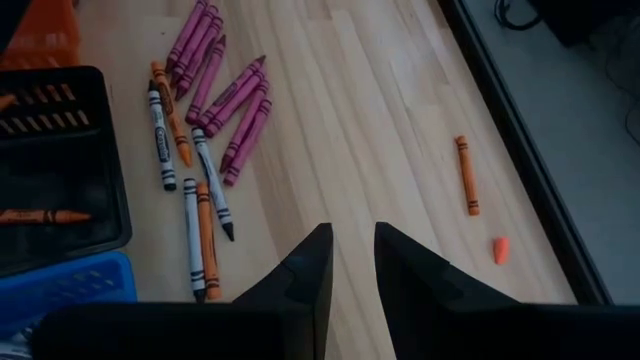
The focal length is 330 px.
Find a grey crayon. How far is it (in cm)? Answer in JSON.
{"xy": [221, 205], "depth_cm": 23.5}
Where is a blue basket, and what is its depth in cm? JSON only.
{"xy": [92, 279], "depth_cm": 17.4}
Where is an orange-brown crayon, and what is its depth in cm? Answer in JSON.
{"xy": [181, 140], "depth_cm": 24.1}
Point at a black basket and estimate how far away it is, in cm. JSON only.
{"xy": [61, 173], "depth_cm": 21.4}
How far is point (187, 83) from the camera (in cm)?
25.8
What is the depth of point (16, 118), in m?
0.200
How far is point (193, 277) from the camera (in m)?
0.214
